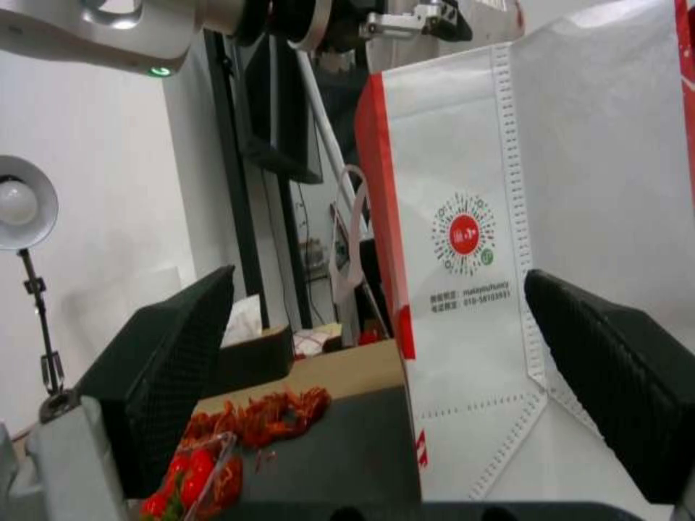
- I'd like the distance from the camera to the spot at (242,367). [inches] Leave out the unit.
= 30.2
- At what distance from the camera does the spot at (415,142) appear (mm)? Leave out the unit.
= 251
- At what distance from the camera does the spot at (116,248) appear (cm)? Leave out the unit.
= 86.7
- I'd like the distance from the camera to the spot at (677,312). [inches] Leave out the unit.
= 8.6
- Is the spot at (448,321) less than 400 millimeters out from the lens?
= yep
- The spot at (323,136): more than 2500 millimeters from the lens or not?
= nope
